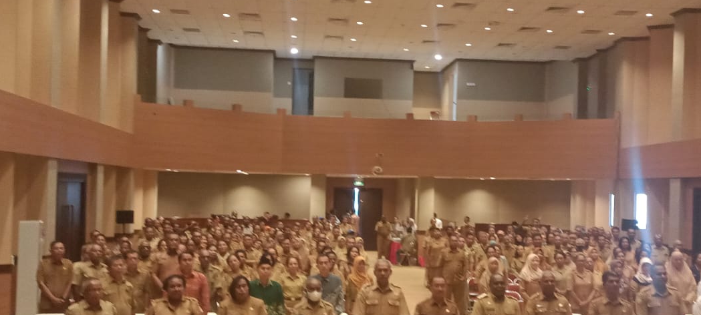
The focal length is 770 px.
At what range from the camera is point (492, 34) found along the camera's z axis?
2321 cm

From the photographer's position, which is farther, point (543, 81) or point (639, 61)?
point (543, 81)

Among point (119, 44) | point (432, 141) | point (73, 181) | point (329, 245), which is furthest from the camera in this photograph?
point (432, 141)

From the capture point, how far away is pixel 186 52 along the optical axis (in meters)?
27.4

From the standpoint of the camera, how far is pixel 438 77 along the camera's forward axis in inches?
1246

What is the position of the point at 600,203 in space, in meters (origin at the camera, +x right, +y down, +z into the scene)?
(8.29, 1.53, 25.01)

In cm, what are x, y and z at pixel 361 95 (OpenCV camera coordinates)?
(41, -229, 2833)

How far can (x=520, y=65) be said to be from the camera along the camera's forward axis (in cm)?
2858

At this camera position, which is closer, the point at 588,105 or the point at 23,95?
the point at 23,95

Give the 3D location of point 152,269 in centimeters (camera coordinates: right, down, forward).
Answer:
(-265, 151, 1038)

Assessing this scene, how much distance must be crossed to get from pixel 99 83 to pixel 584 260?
11975mm

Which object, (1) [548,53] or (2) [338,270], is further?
(1) [548,53]

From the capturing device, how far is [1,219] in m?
12.2

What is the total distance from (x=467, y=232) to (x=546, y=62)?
1184 centimetres

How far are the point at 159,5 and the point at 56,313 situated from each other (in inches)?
477

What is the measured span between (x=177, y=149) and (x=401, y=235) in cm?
726

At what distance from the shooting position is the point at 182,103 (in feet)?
83.7

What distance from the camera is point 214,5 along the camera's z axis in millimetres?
20598

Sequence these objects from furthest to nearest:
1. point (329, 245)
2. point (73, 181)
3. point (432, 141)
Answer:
1. point (432, 141)
2. point (73, 181)
3. point (329, 245)

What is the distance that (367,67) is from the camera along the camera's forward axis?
28.6 metres

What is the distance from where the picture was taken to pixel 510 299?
24.1 feet

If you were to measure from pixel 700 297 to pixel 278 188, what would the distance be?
2201 centimetres

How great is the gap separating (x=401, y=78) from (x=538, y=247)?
14.8m
